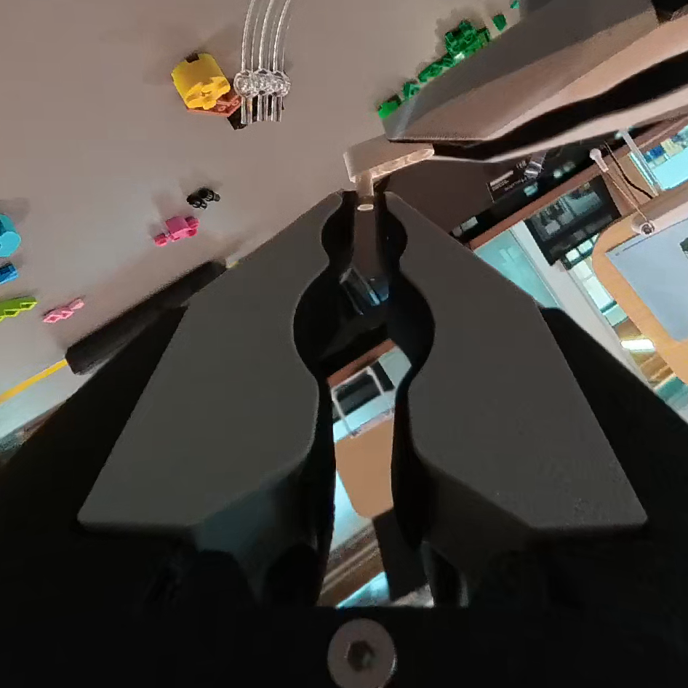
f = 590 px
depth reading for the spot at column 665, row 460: 7 cm
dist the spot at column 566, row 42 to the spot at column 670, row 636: 10 cm
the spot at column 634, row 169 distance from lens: 259 cm
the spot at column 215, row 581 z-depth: 6 cm
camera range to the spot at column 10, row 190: 20 cm
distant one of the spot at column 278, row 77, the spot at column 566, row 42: the spot at column 278, row 77
